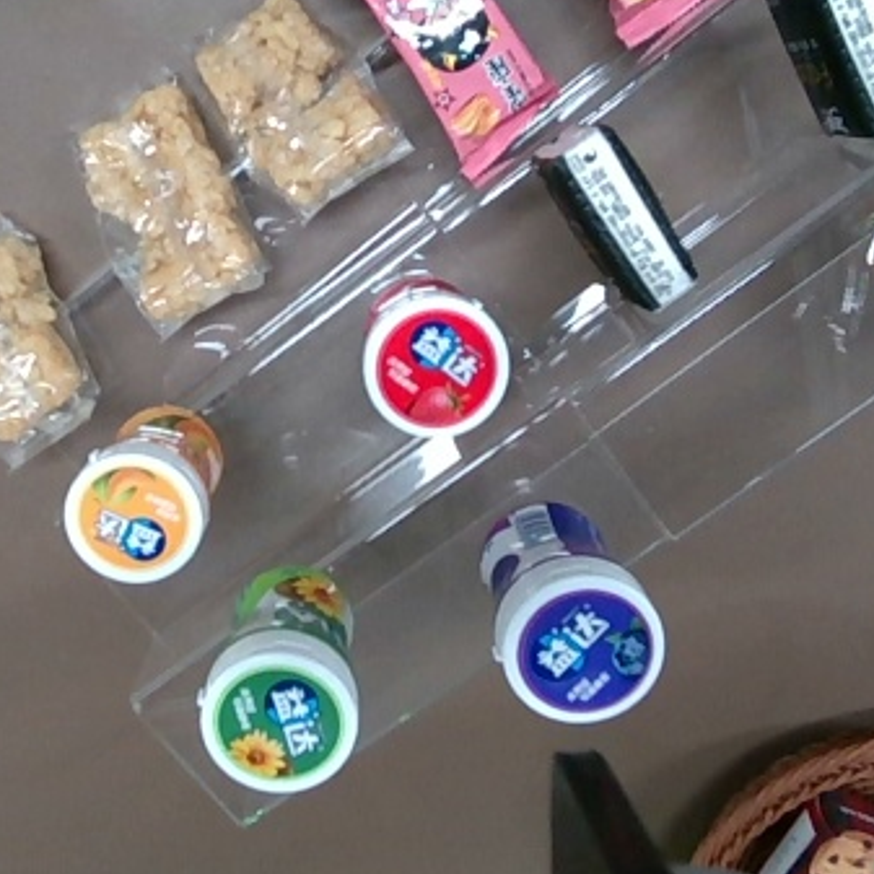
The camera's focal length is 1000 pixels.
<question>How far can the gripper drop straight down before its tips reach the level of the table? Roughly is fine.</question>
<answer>I'd estimate 40 centimeters.</answer>
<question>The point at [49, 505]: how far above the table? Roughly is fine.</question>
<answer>It's 0 centimeters up.</answer>
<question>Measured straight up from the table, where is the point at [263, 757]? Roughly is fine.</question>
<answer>It's 23 centimeters up.</answer>
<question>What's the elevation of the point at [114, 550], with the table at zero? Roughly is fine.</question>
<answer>It's 17 centimeters up.</answer>
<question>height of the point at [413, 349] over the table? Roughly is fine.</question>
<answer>Its height is 17 centimeters.</answer>
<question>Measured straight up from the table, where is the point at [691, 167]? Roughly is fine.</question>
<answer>Its height is 0 centimeters.</answer>
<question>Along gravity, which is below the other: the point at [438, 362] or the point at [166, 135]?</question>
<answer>It's the point at [166, 135].</answer>
